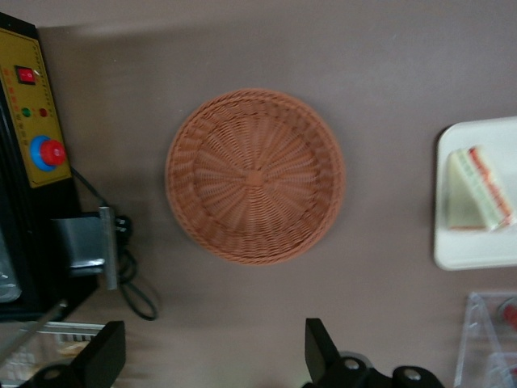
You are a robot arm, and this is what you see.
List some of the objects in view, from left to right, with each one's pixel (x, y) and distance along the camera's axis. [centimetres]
1. clear plastic container: [55, 343]; 68.9 cm
2. brown wicker basket: [255, 176]; 55.5 cm
3. white square plate: [454, 250]; 57.5 cm
4. clear plastic container: [487, 358]; 62.6 cm

